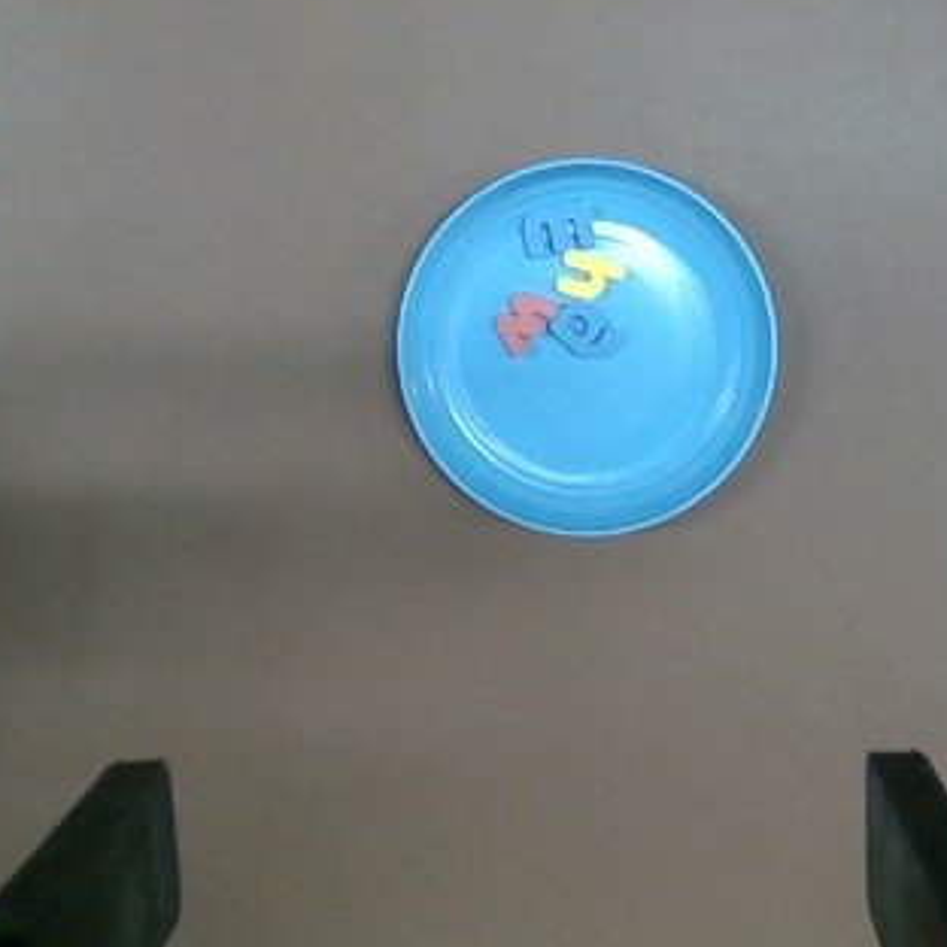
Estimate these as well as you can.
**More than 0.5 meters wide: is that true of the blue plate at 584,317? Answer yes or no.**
No

